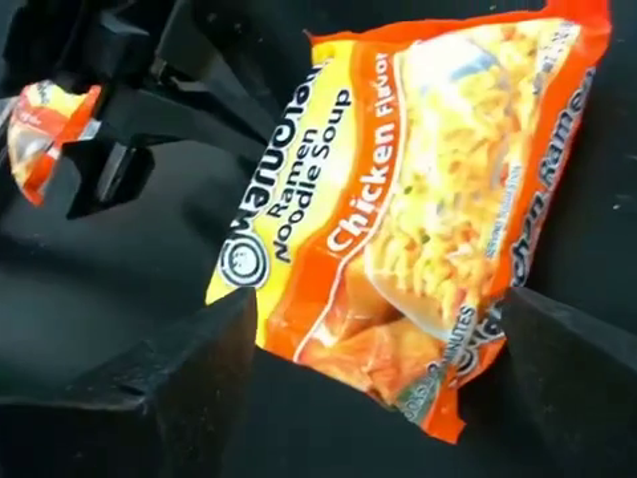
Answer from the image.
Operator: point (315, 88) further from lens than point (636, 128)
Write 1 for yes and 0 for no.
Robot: 1
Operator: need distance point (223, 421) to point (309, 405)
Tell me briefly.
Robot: It's about 90 mm.
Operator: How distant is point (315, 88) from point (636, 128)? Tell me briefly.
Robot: Looks like 110 mm.
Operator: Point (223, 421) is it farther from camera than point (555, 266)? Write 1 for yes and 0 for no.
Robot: 0
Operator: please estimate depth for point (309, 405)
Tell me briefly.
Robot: 171 mm, roughly.
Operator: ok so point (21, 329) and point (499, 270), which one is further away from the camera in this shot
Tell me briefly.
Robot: Point (21, 329) is the more distant one.
